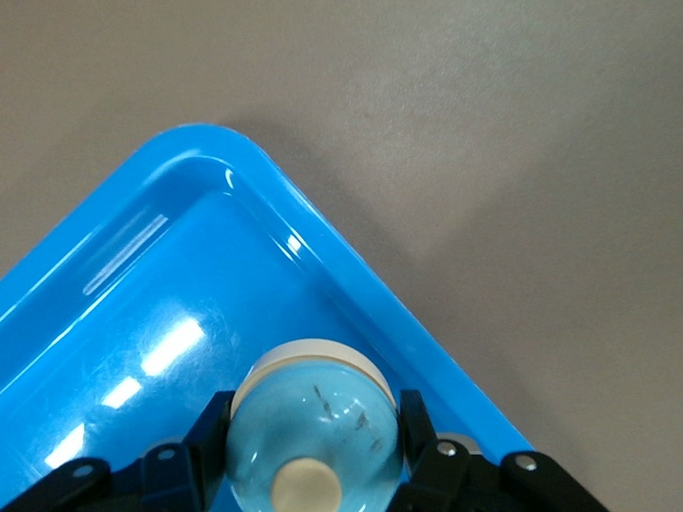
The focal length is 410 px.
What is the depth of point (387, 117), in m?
0.196
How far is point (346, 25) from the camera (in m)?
0.194
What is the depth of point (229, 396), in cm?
14.9
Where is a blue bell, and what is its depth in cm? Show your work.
Location: (315, 428)
Edge pixels: (229, 425), (398, 425)
Span in pixels = 398 − 229 = 169 px
Actual span ≈ 5.3 cm
Depth = focal length × actual span ÷ span in pixels = 410 × 5.3 ÷ 169 = 12.9 cm
